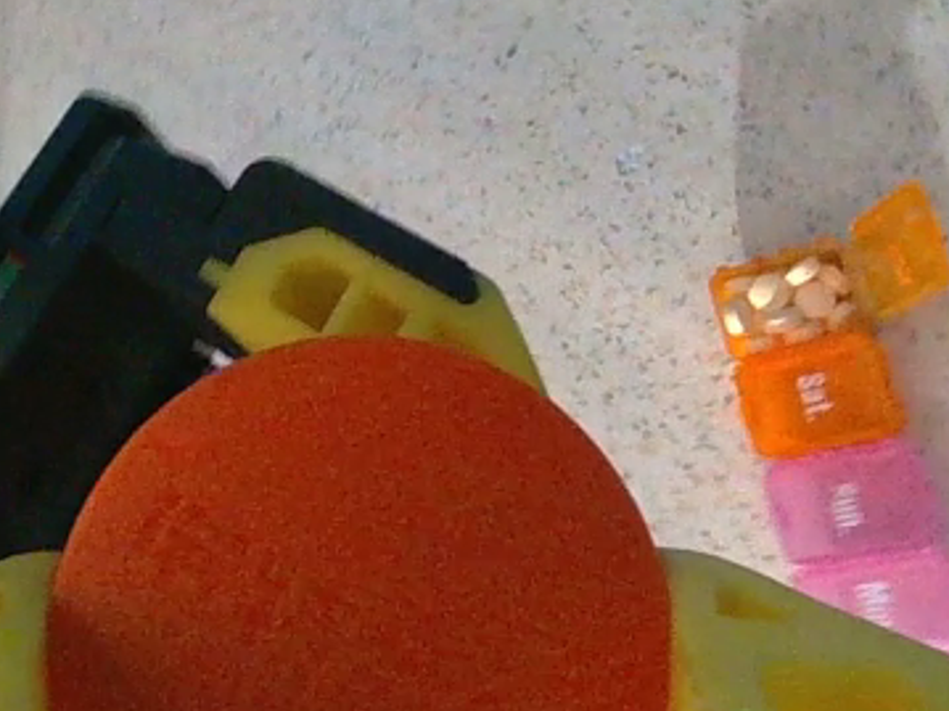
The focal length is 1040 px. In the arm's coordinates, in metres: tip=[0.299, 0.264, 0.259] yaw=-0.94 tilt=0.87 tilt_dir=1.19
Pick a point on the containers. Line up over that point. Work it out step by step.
Containers: pixel (839, 440)
Where the gripper would land: (808, 535)
Gap right in the image ≈ 0.010 m
Gap up in the image ≈ 0.025 m
Image right, in the arm's axes = (cos(yaw), sin(yaw)) = (cos(-0.94), sin(-0.94)) = (0.590, -0.808)
Image up, in the arm's axes = (-sin(yaw), cos(yaw)) = (0.808, 0.590)
Move = gap right × image right + gap up × image up = 0.010 × (0.590, -0.808) + 0.025 × (0.808, 0.590) = (0.026, 0.007) m
New position = tip + move = (0.299, 0.264) + (0.026, 0.007) = (0.325, 0.271) m
Distance to move = √(0.026² + 0.007²) = 0.027 m
Already lined up (within 0.02 m)? 0.027 ≥ 0.02, so no
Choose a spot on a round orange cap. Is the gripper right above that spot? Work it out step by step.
Round orange cap: pixel (363, 598)
Where the gripper would land: (808, 535)
Gap right in the image ≈ 0.011 m, after correcting for the viewing angle (in raw pixels, the point is left of the landing spot)
Gap up in the image ≈ 0.005 m, after correcting for the viewing angle (in raw pixels, the point is below the landing spot)
Image right, in the arm's axes = (cos(yaw), sin(yaw)) = (cos(-0.94), sin(-0.94)) = (0.590, -0.808)
Image up, in the arm's axes = (-sin(yaw), cos(yaw)) = (0.808, 0.590)
Move = gap right × image right + gap up × image up = 0.011 × (0.590, -0.808) + 0.005 × (0.808, 0.590) = (0.011, -0.006) m
New position = tip + move = (0.299, 0.264) + (0.011, -0.006) = (0.310, 0.258) m
Distance to move = √(0.011² + (-0.006)²) = 0.013 m
Lined up (within 0.02 m)? 0.013 < 0.02, so yes
